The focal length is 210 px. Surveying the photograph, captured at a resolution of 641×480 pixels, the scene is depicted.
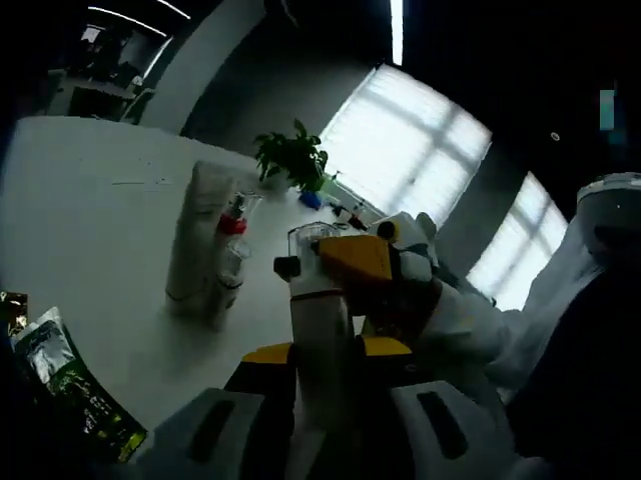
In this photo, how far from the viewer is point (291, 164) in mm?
904

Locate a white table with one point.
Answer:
(91, 229)

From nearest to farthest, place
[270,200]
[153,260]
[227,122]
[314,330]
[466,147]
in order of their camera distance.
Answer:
[314,330] < [153,260] < [270,200] < [466,147] < [227,122]

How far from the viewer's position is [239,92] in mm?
2507

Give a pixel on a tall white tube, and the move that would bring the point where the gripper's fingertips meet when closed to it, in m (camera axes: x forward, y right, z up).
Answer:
(195, 239), offset (0.047, -0.117, 0.051)

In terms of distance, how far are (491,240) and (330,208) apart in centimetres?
209.8

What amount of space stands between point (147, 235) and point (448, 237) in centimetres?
263.0

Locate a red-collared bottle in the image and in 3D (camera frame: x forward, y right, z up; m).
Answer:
(229, 252), at (0.192, -0.092, -0.012)

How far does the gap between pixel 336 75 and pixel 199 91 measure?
74.27 inches

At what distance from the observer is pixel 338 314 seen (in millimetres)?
102

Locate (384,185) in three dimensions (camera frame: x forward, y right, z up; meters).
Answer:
(2.375, 0.703, 0.645)

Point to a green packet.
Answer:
[71, 394]

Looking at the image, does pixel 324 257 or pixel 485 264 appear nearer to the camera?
pixel 324 257

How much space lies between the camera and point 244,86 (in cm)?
247.7

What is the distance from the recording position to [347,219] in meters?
1.278

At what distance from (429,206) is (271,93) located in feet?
8.572

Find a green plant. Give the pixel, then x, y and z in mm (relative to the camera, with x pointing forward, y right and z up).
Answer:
(293, 159), at (898, -137, 363)

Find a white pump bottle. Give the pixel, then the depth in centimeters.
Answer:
(317, 320), 10.2 centimeters

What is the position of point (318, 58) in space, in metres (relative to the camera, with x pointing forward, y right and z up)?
(2.214, -0.078, 2.618)

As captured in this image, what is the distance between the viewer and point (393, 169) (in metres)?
2.315

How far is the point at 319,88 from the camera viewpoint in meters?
2.299

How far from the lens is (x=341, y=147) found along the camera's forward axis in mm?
2431

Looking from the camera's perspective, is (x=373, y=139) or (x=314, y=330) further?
(x=373, y=139)
